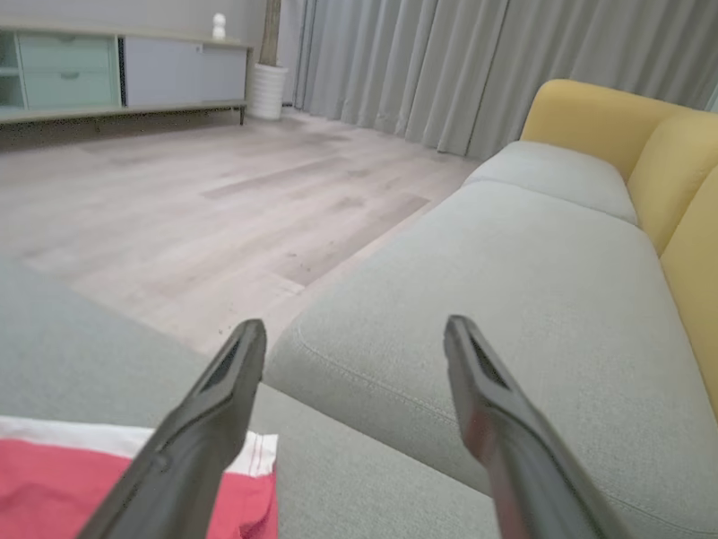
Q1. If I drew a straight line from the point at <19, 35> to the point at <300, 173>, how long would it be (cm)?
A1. ~125 cm

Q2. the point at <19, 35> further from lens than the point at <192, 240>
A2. yes

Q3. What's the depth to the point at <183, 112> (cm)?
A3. ~300 cm

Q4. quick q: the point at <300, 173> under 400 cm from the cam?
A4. yes

